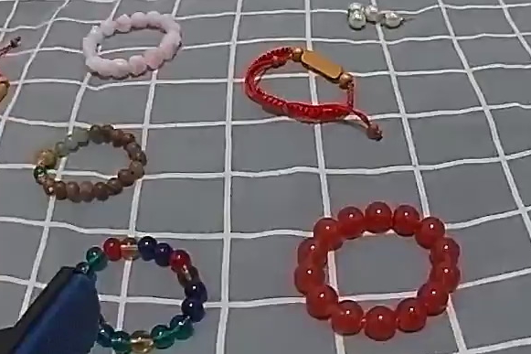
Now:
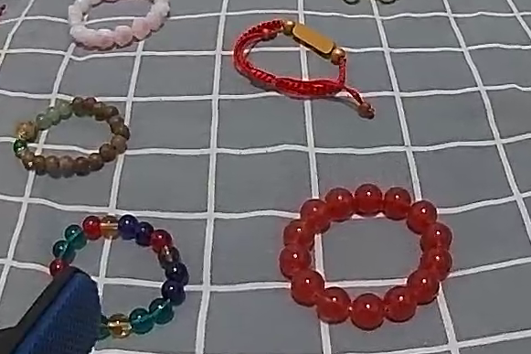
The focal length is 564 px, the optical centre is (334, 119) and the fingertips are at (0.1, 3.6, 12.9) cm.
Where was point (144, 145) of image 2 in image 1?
[161, 170]
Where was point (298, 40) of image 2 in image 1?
[307, 66]
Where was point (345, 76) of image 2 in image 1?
[353, 100]
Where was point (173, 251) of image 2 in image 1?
[192, 270]
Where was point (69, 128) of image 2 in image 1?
[87, 154]
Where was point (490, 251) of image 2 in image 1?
[497, 262]
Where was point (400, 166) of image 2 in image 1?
[408, 184]
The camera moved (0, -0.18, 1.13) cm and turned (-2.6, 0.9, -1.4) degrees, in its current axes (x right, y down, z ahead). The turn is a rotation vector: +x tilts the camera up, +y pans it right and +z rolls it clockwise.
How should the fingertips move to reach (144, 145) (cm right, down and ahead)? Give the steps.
Same point in image 1: (161, 170)
Lens distortion: small
Without the rotation = (161, 170) rotated by (2.6, -0.9, 1.4) degrees = (151, 140)
Disparity in x = 151 - 144 = 7 px, too small to triangulate
Depth ≈ 28.0 cm
Right of the camera ≈ -9.8 cm
Down from the camera ≈ 1.4 cm
Offset = (right, down, depth) - fingertips = (-9.8, 1.4, 28.0) - (0.1, 3.6, 12.9) = (-9.9, -2.2, 15.1) cm
Between the fingers? no
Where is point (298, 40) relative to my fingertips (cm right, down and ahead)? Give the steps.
Same point in image 1: (307, 66)
Lens distortion: small
Without the rotation = (307, 66) rotated by (2.6, -0.9, 1.4) degrees = (300, 39)
Disparity in x = 300 - 298 = 2 px, too small to triangulate
Depth ≈ 33.3 cm
Right of the camera = (x - centre x) × depth / focal length = (298 - 334) × 33.3 / 564 = -2.1 cm
Down from the camera = (y - centre y) × depth / focal length = (40 - 119) × 33.3 / 564 = -4.7 cm
Offset = (right, down, depth) - fingertips = (-2.1, -4.7, 33.3) - (0.1, 3.6, 12.9) = (-2.2, -8.3, 20.4) cm
Between the fingers? no
